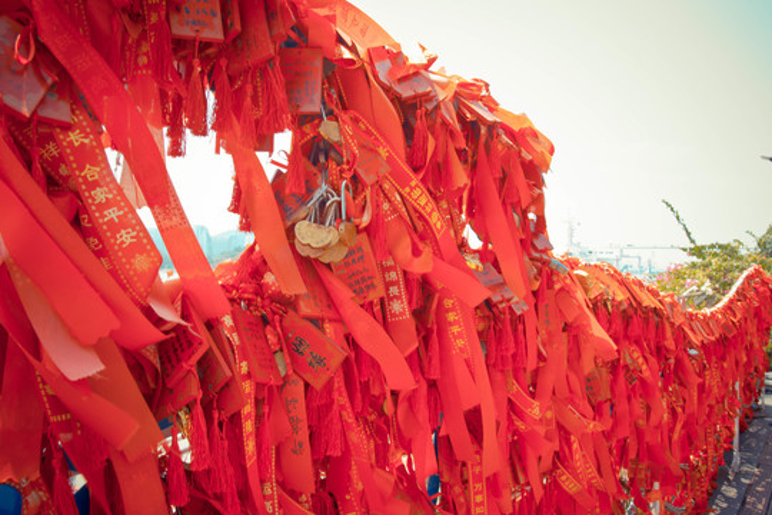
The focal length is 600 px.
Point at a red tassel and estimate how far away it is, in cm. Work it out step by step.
Pixel: (176, 475)
Edges: (173, 427), (177, 505)
Apparent span = √((177 - 173)² + (505 - 427)²) = 78 px
True span ≈ 11.0 cm
Depth = focal length × true span / apparent span = 600 × 11.0 / 78 = 84.6 cm
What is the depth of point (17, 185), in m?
0.717
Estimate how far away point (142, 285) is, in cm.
81.5
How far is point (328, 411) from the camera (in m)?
1.053
